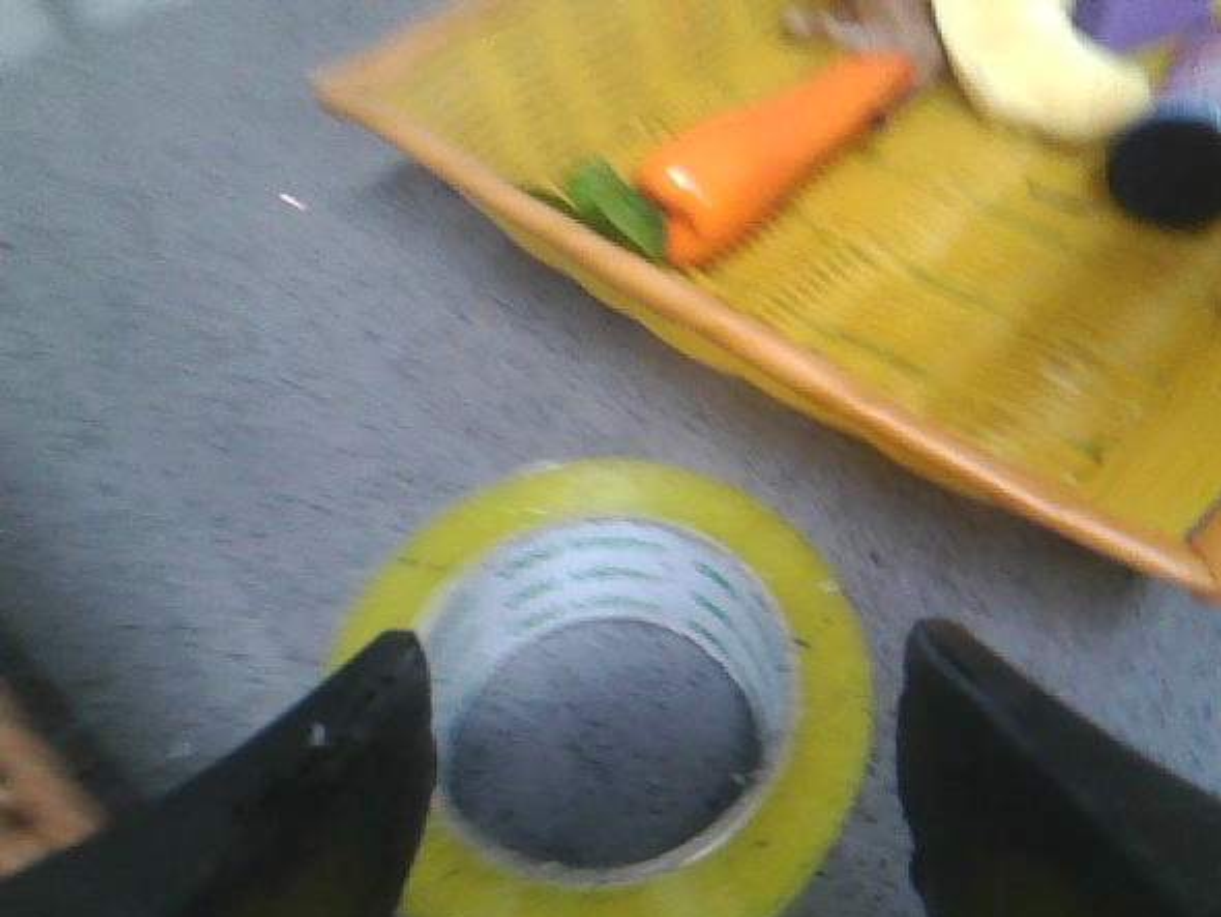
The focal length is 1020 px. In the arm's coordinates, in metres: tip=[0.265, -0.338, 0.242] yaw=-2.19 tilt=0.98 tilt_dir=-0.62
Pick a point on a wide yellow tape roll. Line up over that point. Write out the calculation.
Wide yellow tape roll: pixel (549, 549)
Where the gripper would land: (638, 905)
Offset right in the image ≈ -0.023 m
Offset up in the image ≈ 0.083 m
Image right, in the arm's axes = (cos(yaw), sin(yaw)) = (cos(-2.19), sin(-2.19)) = (-0.580, -0.814)
Image up, in the arm's axes = (-sin(yaw), cos(yaw)) = (0.814, -0.580)
Move = offset right × image right + offset up × image up = -0.023 × (-0.580, -0.814) + 0.083 × (0.814, -0.580) = (0.081, -0.029) m
Goal = tip + move = (0.265, -0.338) + (0.081, -0.029) = (0.346, -0.367) m
Length of the move = √(0.081² + (-0.029)²) = 0.086 m
Lined up before the move (within 0.02 m)? 0.086 ≥ 0.02, so no
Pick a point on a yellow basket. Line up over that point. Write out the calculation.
Yellow basket: pixel (1083, 367)
Where the gripper would land: (638, 905)
Offset right in the image ≈ 0.136 m
Offset up in the image ≈ 0.172 m
Image right, in the arm's axes = (cos(yaw), sin(yaw)) = (cos(-2.19), sin(-2.19)) = (-0.580, -0.814)
Image up, in the arm's axes = (-sin(yaw), cos(yaw)) = (0.814, -0.580)
Move = offset right × image right + offset up × image up = 0.136 × (-0.580, -0.814) + 0.172 × (0.814, -0.580) = (0.061, -0.210) m
Goal = tip + move = (0.265, -0.338) + (0.061, -0.210) = (0.326, -0.548) m
Length of the move = √(0.061² + (-0.210)²) = 0.219 m
Lined up before the move (within 0.02 m)? 0.219 ≥ 0.02, so no
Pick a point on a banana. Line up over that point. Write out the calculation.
Banana: pixel (1031, 73)
Where the gripper would land: (638, 905)
Offset right in the image ≈ 0.137 m
Offset up in the image ≈ 0.298 m
Image right, in the arm's axes = (cos(yaw), sin(yaw)) = (cos(-2.19), sin(-2.19)) = (-0.580, -0.814)
Image up, in the arm's axes = (-sin(yaw), cos(yaw)) = (0.814, -0.580)
Move = offset right × image right + offset up × image up = 0.137 × (-0.580, -0.814) + 0.298 × (0.814, -0.580) = (0.163, -0.284) m
Goal = tip + move = (0.265, -0.338) + (0.163, -0.284) = (0.428, -0.622) m
Length of the move = √(0.163² + (-0.284)²) = 0.327 m
Lined up before the move (within 0.02 m)? 0.327 ≥ 0.02, so no
